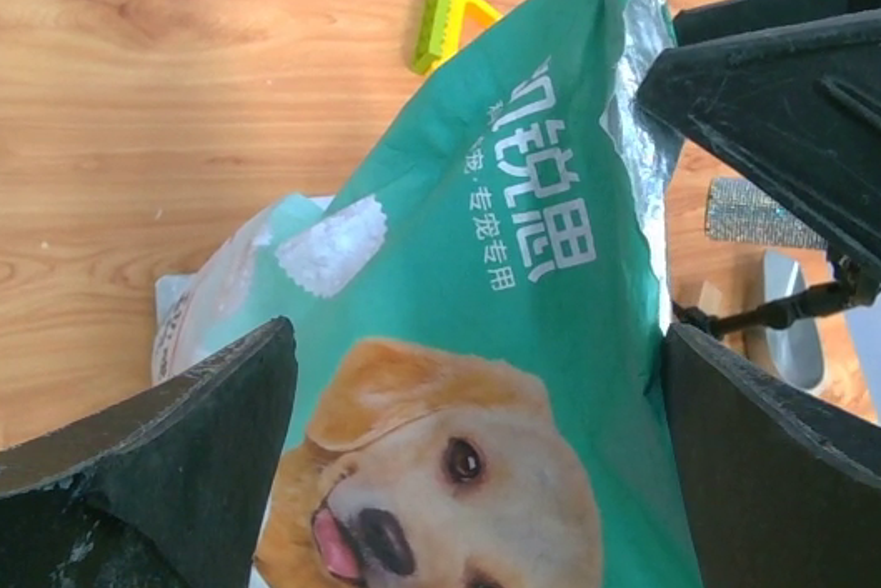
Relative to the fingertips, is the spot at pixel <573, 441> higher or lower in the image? The spot at pixel <573, 441> is lower in the image.
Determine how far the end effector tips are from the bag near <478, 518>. From the end effector fingertips to the bag near <478, 518> it is 2.6 in.
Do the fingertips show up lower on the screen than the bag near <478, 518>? No.
